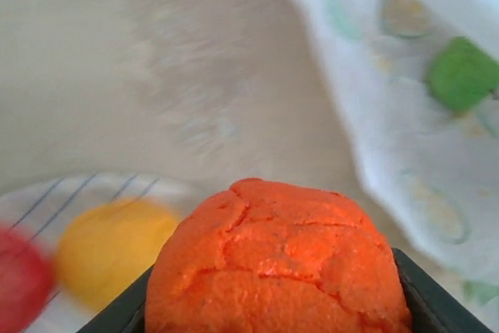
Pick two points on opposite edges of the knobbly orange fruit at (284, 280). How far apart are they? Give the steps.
Real span: about 4.7 cm
Edge pixels: (150, 280), (399, 280)
Apparent span = 399 - 150 = 249 px
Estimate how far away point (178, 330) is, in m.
0.07
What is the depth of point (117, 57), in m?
0.31
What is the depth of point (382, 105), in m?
0.38
